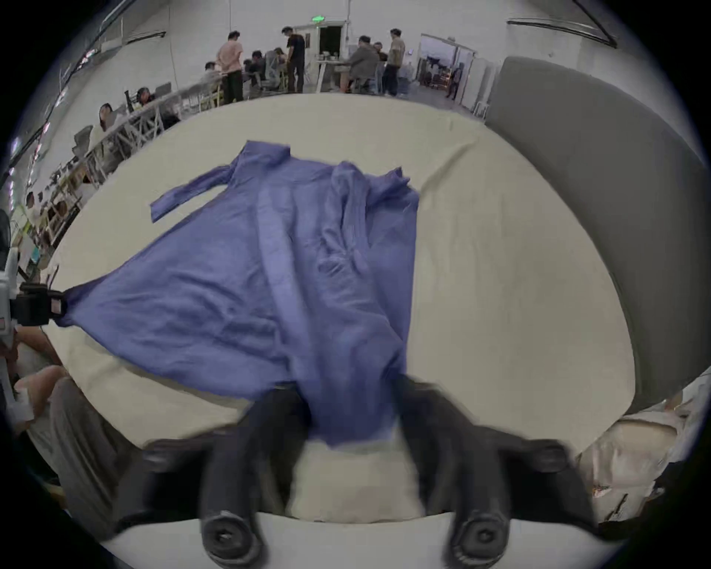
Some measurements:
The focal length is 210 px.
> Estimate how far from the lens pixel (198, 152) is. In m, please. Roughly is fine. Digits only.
0.40
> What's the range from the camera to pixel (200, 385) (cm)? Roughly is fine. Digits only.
14
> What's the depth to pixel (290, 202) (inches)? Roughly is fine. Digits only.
10
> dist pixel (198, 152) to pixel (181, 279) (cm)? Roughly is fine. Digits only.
48
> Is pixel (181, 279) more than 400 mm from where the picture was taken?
nope
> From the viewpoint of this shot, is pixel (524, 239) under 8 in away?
nope
